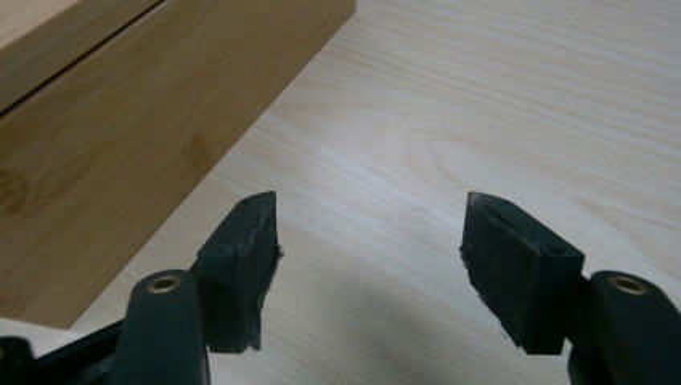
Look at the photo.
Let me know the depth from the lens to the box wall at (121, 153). 12.2 cm.
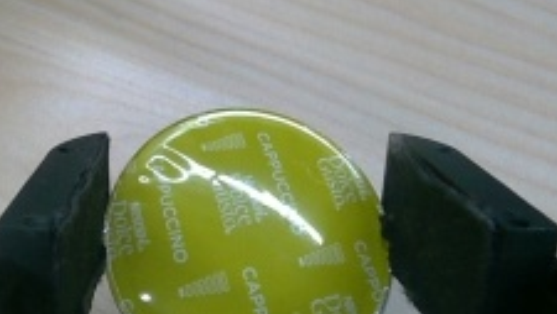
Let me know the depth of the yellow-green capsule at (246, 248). 8.3 cm.
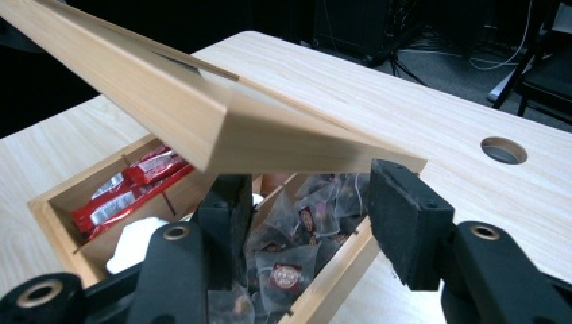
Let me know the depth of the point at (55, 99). 75.3 cm.
